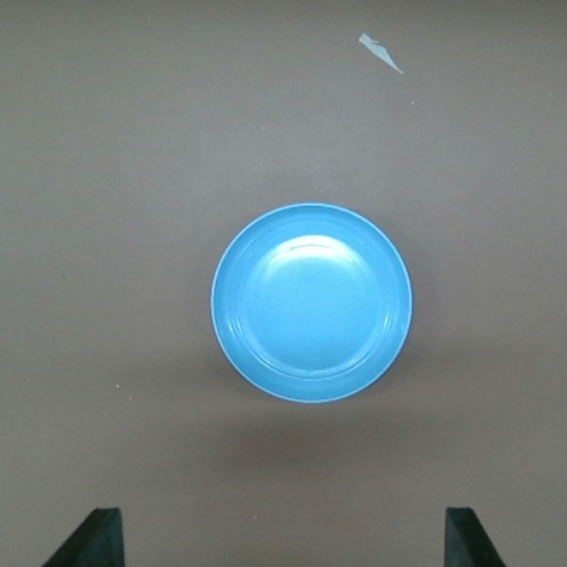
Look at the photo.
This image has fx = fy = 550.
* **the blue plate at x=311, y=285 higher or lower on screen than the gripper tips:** Higher.
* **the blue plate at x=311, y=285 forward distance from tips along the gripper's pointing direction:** 39 cm.
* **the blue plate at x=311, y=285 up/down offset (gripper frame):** 6 cm up.
